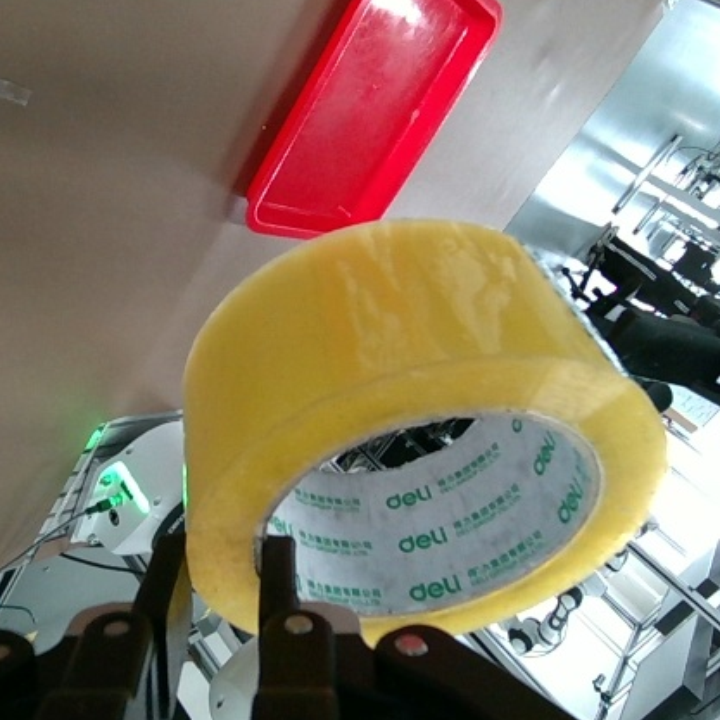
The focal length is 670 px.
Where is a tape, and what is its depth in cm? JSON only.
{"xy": [401, 399], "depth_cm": 12.2}
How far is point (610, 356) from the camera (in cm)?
13.4
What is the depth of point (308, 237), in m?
0.830
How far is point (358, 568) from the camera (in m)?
0.187
